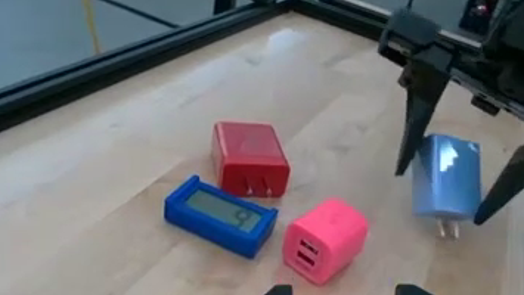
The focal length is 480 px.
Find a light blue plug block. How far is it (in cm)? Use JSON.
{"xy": [446, 176], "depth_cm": 33.0}
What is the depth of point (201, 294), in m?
0.259
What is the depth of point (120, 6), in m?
2.981
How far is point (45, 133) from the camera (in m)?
0.340
